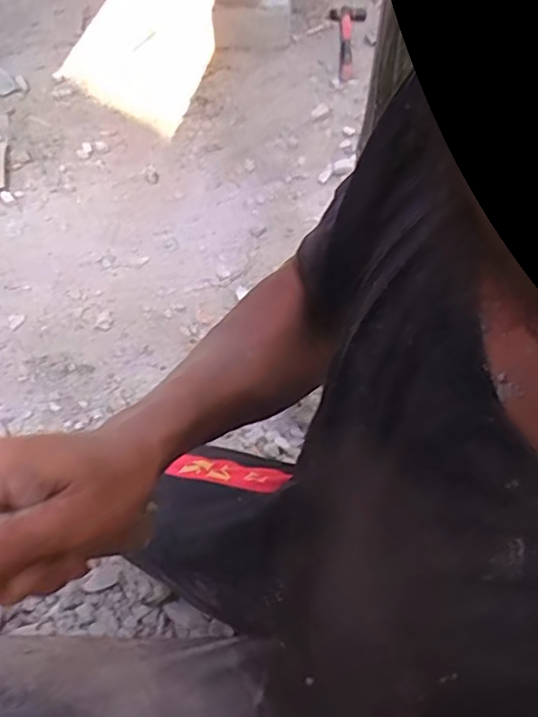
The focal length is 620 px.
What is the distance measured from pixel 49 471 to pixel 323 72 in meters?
1.44

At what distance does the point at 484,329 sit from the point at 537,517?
0.219 feet

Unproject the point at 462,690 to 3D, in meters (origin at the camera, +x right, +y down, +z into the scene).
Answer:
(0.067, 0.115, 0.210)

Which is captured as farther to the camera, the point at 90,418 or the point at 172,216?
the point at 172,216

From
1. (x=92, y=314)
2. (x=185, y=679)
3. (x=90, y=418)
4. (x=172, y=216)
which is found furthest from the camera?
(x=172, y=216)

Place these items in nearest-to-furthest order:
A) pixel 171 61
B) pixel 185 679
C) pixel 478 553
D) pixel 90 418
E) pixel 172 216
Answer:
pixel 478 553, pixel 185 679, pixel 90 418, pixel 172 216, pixel 171 61

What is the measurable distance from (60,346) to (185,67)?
821mm

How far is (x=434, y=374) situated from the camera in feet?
0.76

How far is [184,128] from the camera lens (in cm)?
137.8

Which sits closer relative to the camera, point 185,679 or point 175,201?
point 185,679

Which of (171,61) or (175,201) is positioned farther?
(171,61)

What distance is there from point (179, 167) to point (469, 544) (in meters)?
1.22

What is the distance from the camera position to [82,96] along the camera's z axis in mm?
1459

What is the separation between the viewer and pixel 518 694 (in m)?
0.19

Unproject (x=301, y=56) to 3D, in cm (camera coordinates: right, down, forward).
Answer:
(7.6, -72.7, 154.0)

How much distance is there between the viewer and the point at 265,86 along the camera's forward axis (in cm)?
148.9

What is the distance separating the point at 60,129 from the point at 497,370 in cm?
139.9

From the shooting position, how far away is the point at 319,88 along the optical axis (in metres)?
1.48

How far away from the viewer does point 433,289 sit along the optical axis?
24.3 centimetres

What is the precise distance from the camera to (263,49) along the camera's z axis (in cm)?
154.3

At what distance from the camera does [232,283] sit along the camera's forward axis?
3.709ft

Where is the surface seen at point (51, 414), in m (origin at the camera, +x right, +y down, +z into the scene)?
(-0.351, 0.090, 0.979)

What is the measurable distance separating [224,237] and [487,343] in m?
1.02
